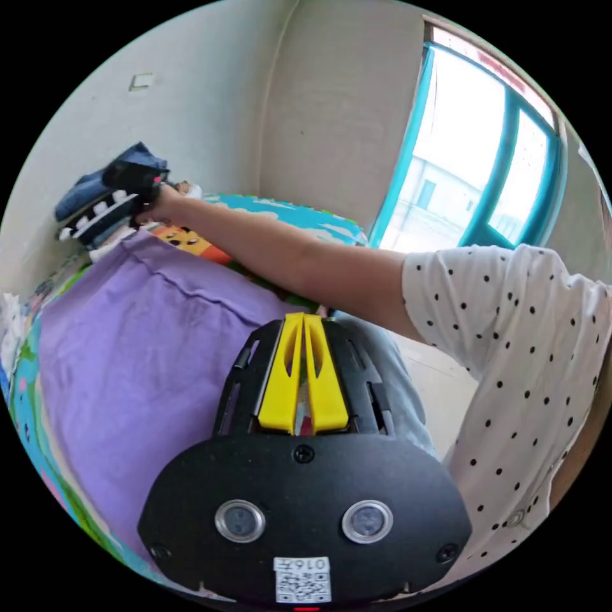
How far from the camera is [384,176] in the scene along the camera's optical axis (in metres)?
1.196

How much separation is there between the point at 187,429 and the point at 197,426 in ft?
0.033

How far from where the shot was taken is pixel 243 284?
0.810 ft

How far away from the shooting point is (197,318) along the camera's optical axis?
7.78 inches

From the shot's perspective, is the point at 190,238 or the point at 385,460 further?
the point at 190,238

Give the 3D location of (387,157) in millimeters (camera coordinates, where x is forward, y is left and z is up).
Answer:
(1072, -638, 1254)

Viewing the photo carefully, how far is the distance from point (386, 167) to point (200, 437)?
1.809 m

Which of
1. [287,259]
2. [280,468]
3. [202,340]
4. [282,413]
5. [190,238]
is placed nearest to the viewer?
[280,468]

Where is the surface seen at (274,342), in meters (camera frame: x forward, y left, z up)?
(0.095, 0.019, -0.017)

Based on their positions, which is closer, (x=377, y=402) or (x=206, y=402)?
(x=377, y=402)

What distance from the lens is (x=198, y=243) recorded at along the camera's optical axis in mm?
374

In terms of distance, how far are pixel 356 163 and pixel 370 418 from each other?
175.0 centimetres

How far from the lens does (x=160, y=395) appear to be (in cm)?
12.8

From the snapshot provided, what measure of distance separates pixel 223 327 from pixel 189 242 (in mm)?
335

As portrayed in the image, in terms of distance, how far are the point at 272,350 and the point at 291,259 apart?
0.163 meters

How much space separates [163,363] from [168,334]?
4.1 cm

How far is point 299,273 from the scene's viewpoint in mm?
226

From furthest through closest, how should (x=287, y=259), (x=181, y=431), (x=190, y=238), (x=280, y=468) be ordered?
(x=190, y=238)
(x=287, y=259)
(x=181, y=431)
(x=280, y=468)

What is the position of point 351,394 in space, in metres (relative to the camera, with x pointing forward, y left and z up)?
(0.069, -0.017, -0.035)

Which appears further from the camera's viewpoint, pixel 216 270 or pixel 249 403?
pixel 216 270

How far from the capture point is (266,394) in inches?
2.73

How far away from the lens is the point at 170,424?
0.113 m

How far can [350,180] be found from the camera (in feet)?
4.279
